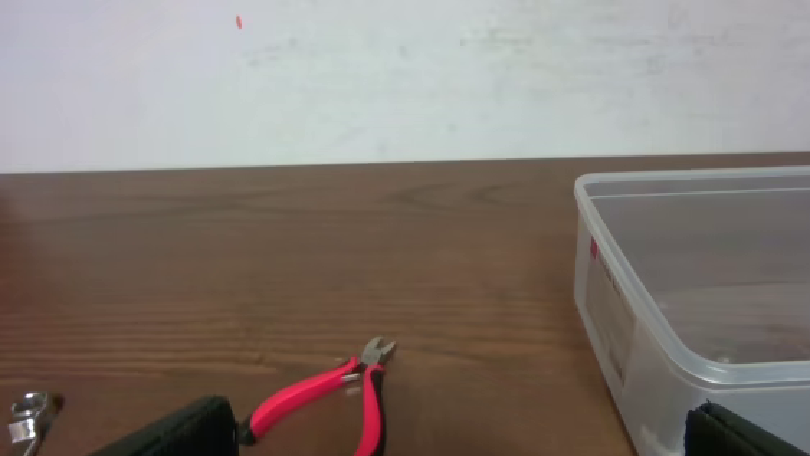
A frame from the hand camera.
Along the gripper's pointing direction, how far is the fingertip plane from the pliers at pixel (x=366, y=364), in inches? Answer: The pliers at pixel (x=366, y=364) is 6.9 inches ahead.
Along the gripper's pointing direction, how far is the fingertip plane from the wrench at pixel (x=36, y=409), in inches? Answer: The wrench at pixel (x=36, y=409) is 5.4 inches ahead.
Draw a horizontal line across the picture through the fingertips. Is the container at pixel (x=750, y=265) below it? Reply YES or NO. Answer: NO.
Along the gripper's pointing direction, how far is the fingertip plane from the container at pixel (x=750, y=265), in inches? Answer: The container at pixel (x=750, y=265) is 10.8 inches ahead.
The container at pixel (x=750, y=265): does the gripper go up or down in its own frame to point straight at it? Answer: It's down in the gripper's frame.
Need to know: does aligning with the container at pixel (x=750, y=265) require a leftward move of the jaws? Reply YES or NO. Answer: NO
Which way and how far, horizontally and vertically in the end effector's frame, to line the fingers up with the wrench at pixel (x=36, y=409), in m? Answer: The sideways and vertical offset from the gripper's axis to the wrench at pixel (x=36, y=409) is 0.256 metres to the left and 0.130 metres down.
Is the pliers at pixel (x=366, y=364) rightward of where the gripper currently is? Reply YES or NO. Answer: NO
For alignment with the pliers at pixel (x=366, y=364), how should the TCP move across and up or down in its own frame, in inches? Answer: The gripper should go 2.5 inches to the left and 5.0 inches down.
